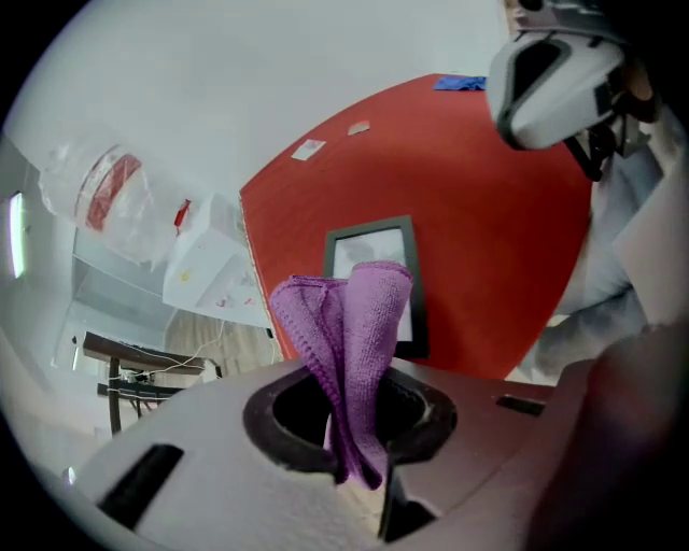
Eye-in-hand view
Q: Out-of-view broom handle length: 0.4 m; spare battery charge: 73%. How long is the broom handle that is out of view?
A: The broom handle is 0.4 m long.
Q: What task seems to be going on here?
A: Handling a cloth, possibly wiping the framed panel
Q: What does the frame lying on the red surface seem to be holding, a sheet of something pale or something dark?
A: It seems to hold a pale, whitish sheet inside its dark border.
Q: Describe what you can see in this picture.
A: A gripper holds a folded purple cloth in front of a red surface with a dark-framed pale panel on it, with a second gripper-like device at the upper right and a clear plastic-looking item with a red band at the left.
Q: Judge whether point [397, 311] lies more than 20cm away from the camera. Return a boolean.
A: false
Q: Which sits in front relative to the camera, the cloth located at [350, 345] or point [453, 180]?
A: the cloth located at [350, 345]
